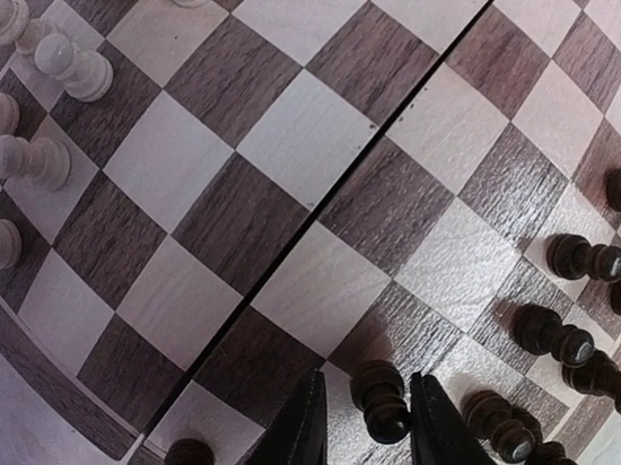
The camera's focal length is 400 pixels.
How far is the small dark pawn @ (377, 385) from where the picture was taken? [inches] Number only. -> 3.8
how much left or right till im lined up with the small dark pawn @ (377, 385)
[inches] Number only. Positive means right. -> 0.1
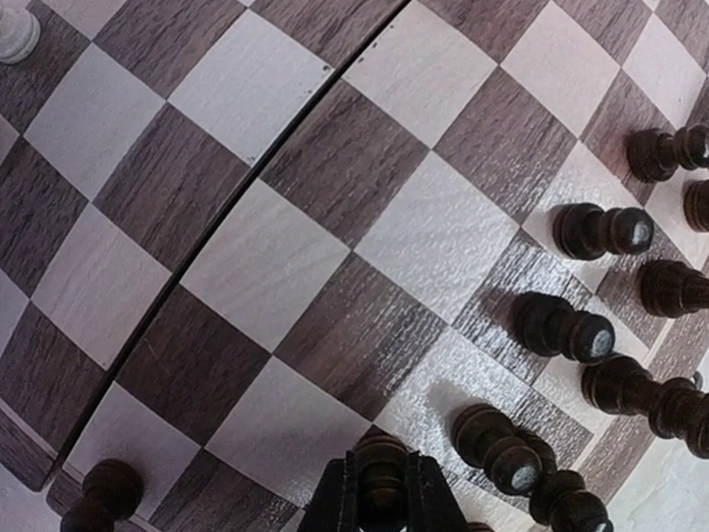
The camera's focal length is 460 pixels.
How far is the small dark pawn @ (549, 326) from where the picture was taken? [inches] Number only. -> 4.0
how much left or right till im lined up with the small dark pawn @ (549, 326)
[inches] Number only. Positive means right. -> 1.6
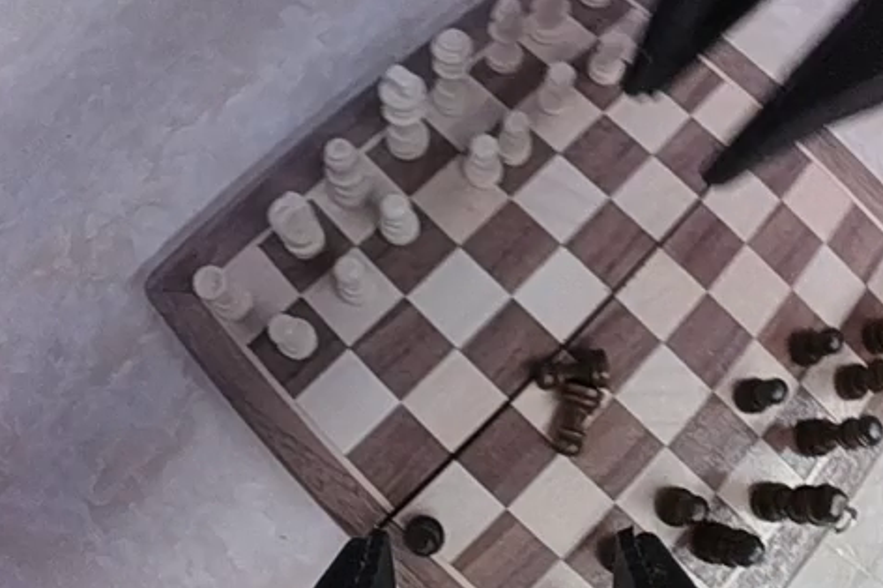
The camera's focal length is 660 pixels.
How far is the small dark pawn @ (756, 394) from where the picture was taken? [inches] Number only. -> 9.6
how much left or right till im lined up with the small dark pawn @ (756, 394)
[inches] Number only. Positive means right. -> 4.1
